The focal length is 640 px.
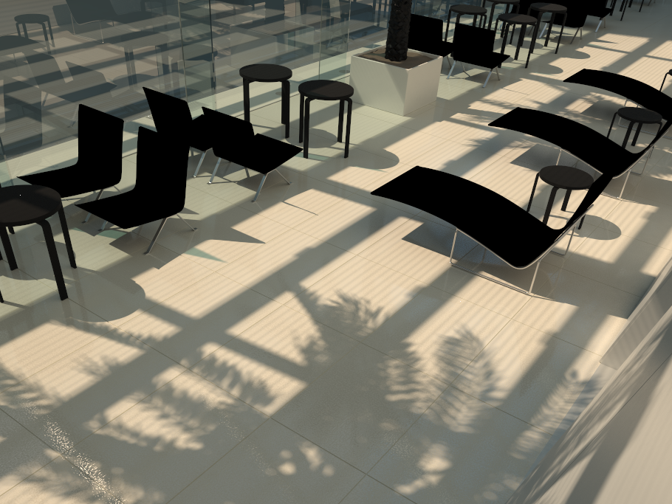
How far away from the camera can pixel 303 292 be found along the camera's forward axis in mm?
5801

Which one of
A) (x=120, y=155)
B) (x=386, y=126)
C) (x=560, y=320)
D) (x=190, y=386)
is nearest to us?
(x=190, y=386)

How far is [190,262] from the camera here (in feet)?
20.1

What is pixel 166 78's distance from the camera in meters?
8.35

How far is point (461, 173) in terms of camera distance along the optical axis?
832 cm

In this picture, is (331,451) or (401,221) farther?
(401,221)

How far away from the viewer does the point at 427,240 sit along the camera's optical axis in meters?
6.78

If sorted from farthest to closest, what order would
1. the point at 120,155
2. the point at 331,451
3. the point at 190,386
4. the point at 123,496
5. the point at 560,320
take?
1. the point at 120,155
2. the point at 560,320
3. the point at 190,386
4. the point at 331,451
5. the point at 123,496

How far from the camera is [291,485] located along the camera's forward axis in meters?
3.88

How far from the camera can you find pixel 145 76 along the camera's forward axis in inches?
318

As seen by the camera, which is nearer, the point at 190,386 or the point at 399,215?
the point at 190,386

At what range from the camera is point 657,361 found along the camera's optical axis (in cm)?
186

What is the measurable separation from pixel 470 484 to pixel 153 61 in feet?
20.8

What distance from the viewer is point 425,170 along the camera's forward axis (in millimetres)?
7171

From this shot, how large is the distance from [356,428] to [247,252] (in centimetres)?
255

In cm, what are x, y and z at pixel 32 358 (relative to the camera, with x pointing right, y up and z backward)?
(-232, -80, -480)

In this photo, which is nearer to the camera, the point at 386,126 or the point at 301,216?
the point at 301,216

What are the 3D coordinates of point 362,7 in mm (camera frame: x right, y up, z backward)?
(427, 3900, -11291)

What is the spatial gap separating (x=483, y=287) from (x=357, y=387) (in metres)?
1.92

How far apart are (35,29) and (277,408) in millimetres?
4767

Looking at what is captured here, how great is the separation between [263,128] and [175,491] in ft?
20.7

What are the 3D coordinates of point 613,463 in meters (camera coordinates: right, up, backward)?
(0.60, -0.45, -1.35)

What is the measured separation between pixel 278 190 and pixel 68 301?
2886 millimetres
